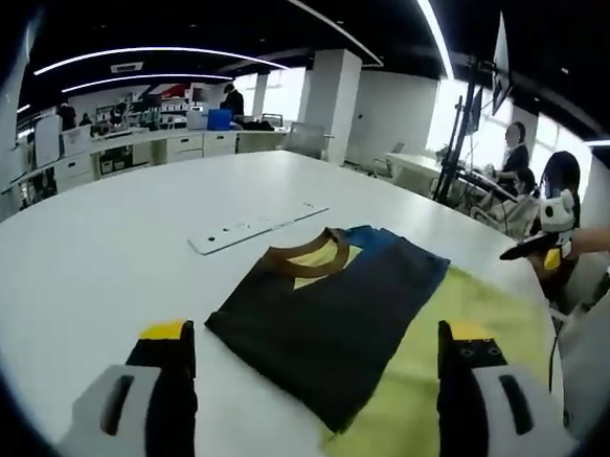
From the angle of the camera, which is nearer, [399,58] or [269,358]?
[269,358]

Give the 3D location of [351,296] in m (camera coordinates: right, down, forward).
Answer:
(0.052, 0.077, 0.240)

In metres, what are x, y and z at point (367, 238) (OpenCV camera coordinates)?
(0.105, 0.017, 0.360)

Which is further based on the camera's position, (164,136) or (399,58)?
(399,58)

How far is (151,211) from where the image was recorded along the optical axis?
36.2 centimetres

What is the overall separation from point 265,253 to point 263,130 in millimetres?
2676

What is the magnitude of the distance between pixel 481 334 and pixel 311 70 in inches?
231.71

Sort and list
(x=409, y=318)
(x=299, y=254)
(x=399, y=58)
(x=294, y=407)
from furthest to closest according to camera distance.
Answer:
(x=399, y=58) > (x=299, y=254) > (x=409, y=318) > (x=294, y=407)

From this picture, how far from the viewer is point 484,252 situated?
15.71 inches

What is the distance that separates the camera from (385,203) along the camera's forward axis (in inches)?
22.65

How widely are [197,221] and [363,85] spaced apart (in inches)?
217.00

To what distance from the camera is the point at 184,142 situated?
1.783 meters

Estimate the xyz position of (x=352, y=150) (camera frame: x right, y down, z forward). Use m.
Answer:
(1.139, -1.923, 5.084)

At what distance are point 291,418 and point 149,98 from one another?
616.0cm

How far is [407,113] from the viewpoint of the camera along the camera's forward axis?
13.159ft

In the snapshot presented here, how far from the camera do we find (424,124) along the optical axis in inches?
152.38

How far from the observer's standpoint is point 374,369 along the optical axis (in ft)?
0.512

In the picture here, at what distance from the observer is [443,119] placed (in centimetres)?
357.6

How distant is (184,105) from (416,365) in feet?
21.177

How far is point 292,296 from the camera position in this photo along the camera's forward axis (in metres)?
0.234

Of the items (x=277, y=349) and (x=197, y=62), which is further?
(x=197, y=62)

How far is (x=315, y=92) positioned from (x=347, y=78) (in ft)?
2.419

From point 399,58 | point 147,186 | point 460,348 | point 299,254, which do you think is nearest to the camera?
point 460,348
